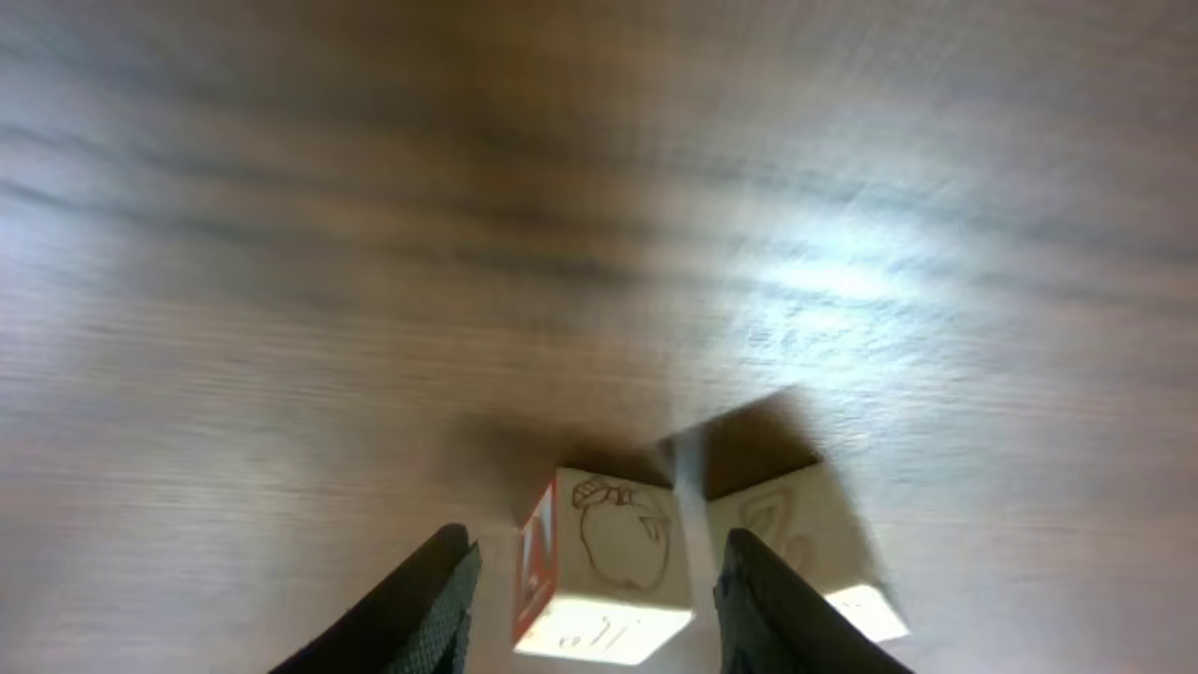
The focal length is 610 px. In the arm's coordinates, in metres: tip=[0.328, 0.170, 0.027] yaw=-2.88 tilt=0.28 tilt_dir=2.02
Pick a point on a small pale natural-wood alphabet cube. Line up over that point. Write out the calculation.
Small pale natural-wood alphabet cube: at (601, 564)
Where the gripper would land: (585, 397)
Offset right in the picture ~ 0.002 m
Offset up in the picture ~ -0.023 m
Picture right, in the arm's axes = (cos(yaw), sin(yaw)) = (cos(-2.88), sin(-2.88)) = (-0.966, -0.259)
Picture up, in the arm's axes = (-sin(yaw), cos(yaw)) = (0.259, -0.966)
Move = offset right * picture right + offset up * picture up = 0.002 * (-0.966, -0.259) + (-0.023) * (0.259, -0.966) = (-0.008, 0.022) m
New position = tip + move = (0.328, 0.170) + (-0.008, 0.022) = (0.320, 0.192) m
Length of the move = sqrt((-0.008)**2 + 0.022**2) = 0.023 m
Lined up already (within 0.02 m)? 0.023 >= 0.02, so no
